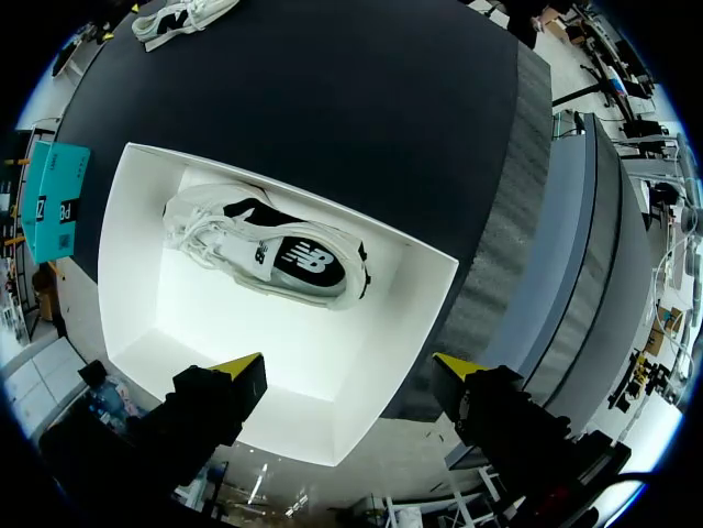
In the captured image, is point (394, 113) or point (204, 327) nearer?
point (394, 113)

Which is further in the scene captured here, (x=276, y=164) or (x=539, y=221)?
(x=539, y=221)

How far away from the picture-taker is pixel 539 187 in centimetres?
31.9

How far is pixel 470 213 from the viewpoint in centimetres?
32.0

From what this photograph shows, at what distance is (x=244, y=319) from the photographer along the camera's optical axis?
0.326 m

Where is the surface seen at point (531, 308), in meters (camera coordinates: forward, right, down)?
(0.406, 0.415, 0.088)

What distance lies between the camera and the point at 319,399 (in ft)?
1.184

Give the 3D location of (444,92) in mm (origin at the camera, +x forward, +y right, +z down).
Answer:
(277, 157, -292)

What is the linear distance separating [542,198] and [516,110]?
185 millimetres

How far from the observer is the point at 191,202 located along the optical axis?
9.24 inches

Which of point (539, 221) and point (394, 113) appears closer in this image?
point (394, 113)

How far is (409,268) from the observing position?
0.286m

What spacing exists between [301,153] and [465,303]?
34.2 cm

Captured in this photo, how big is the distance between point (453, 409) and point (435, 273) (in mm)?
151

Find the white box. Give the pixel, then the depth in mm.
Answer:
(385, 331), 287 mm

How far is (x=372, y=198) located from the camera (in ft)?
1.008

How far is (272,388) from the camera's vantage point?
1.129ft

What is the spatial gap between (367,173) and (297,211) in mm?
110
